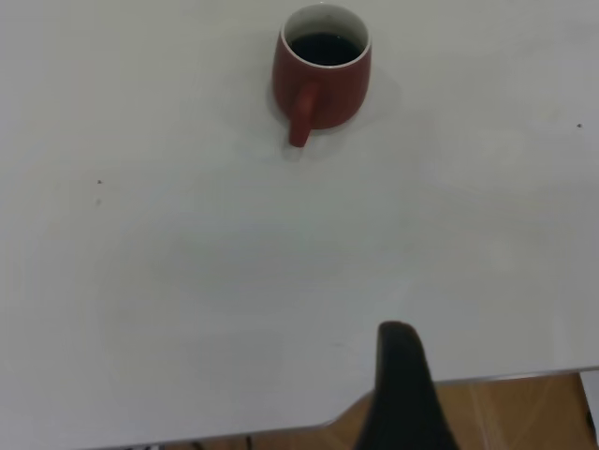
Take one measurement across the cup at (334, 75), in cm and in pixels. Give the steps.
Real span ≈ 9.5 cm
Edges: (271, 75), (370, 75)
Span in the image = 370 − 271 = 99 px
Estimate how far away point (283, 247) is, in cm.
51.2
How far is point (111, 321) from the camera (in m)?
0.477
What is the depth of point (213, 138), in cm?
56.0
